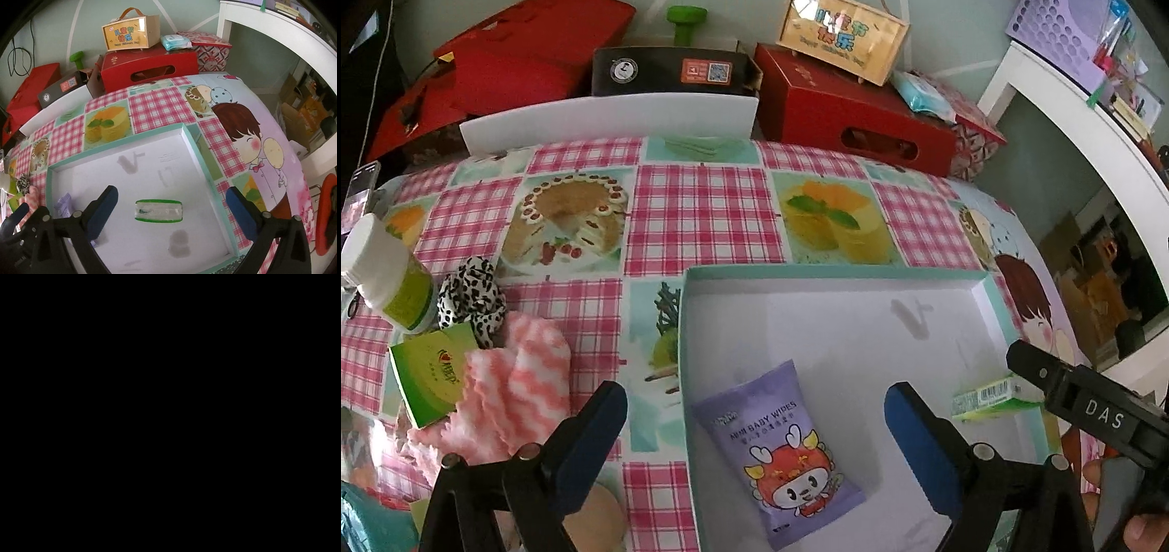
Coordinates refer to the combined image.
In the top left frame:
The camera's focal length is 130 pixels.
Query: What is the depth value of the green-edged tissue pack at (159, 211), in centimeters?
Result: 11.5
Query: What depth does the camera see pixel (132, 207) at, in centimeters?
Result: 17.4
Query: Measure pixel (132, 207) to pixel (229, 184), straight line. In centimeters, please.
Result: 15.5
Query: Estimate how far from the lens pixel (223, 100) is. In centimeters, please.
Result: 27.3
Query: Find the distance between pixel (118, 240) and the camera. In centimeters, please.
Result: 14.8
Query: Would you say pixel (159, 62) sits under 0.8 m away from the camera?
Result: Yes.
